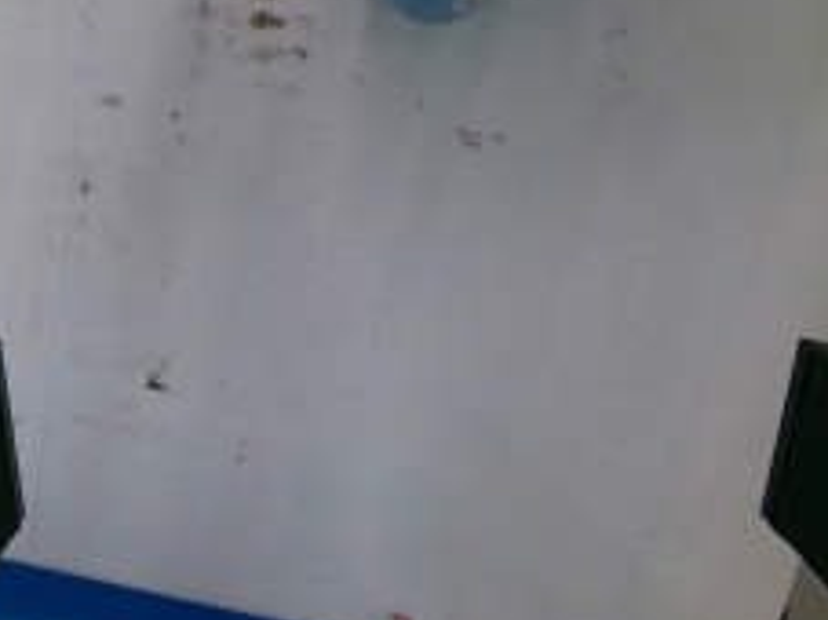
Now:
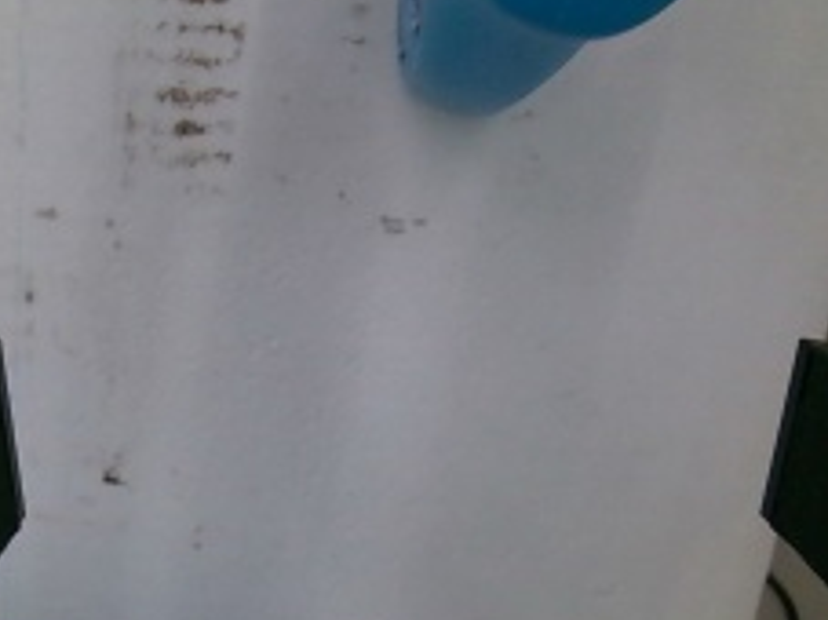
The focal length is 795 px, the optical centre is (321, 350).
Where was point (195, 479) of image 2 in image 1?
[242, 391]
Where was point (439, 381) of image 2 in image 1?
[502, 306]
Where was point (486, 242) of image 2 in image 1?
[565, 165]
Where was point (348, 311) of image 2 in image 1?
[415, 227]
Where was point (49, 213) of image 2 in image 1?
[112, 100]
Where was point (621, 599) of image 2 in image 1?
[664, 543]
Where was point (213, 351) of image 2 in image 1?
[272, 259]
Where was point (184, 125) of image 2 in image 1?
[261, 17]
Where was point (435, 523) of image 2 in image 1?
[484, 452]
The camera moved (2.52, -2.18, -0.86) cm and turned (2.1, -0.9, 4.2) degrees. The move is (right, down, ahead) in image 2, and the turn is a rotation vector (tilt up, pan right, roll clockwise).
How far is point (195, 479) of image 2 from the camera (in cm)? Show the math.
Match in image 1: (242, 391)
Lens distortion: small
With the camera's turn undone = (242, 391) rotated by (-2.1, 0.9, -4.2) degrees = (259, 425)
Parallax in x = 259 - 195 = 64 px
Pixels from centre = 259 - 321 = -62 px
Depth = (focal length × move right - pixels from centre × move ahead) / parallax = (795 × 2.52 - (-62) × (-0.86)) / 64 = (2003.4 - 53.32) / 64 = 1950.08 / 64 = 30.5 cm
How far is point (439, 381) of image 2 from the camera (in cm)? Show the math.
Match in image 1: (502, 306)
Lens distortion: small
With the camera's turn undone = (502, 306) rotated by (-2.1, 0.9, -4.2) degrees = (512, 321)
Parallax in x = 512 - 439 = 73 px
Pixels from centre = 512 - 321 = 191 px
Depth = (focal length × move right - pixels from centre × move ahead) / parallax = (795 × 2.52 - 191 × (-0.86)) / 73 = (2003.4 - (-164.26)) / 73 = 2167.66 / 73 = 29.7 cm
